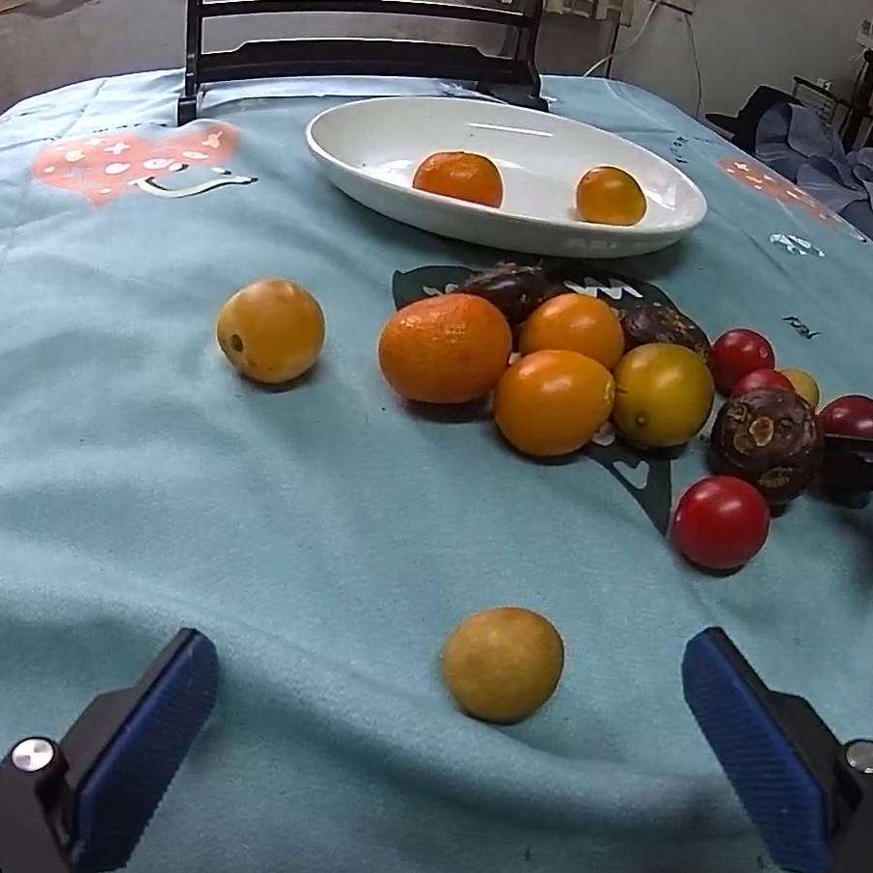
Is the orange at (446, 350) small enough across to fit a 2 cm opening?
A. No
B. Yes

A.

Which has the larger depth value, the white dish or the red tomato at (719, 529)?
A. the white dish
B. the red tomato

A.

